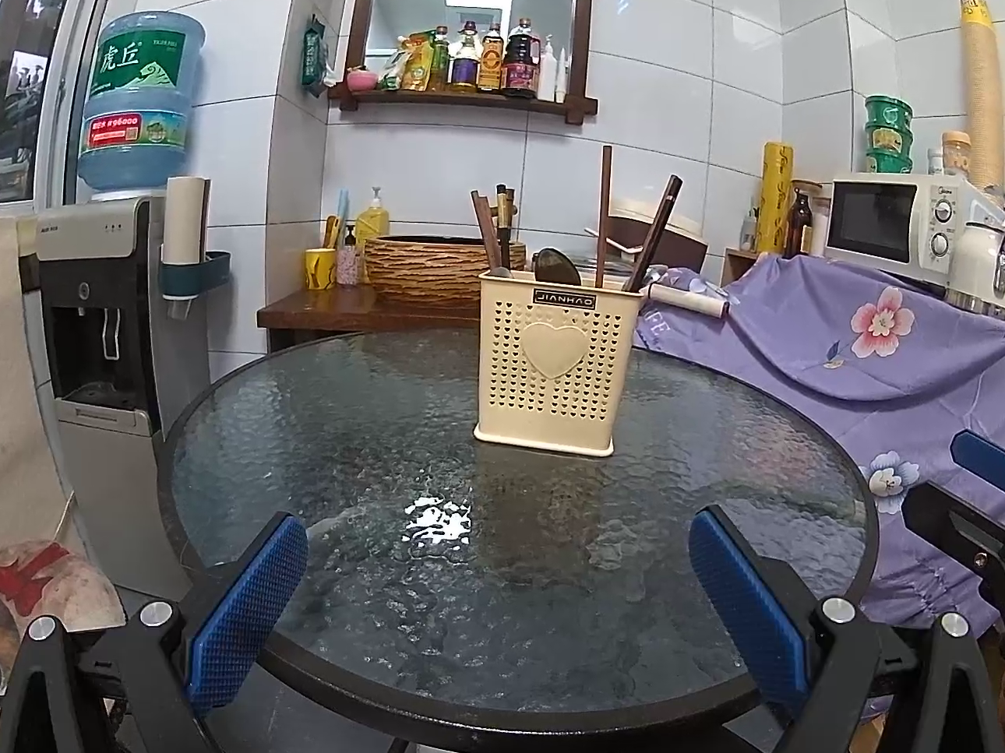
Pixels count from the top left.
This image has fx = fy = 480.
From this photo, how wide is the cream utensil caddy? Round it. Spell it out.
Thirteen centimetres
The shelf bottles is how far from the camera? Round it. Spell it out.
One hundred eleven centimetres
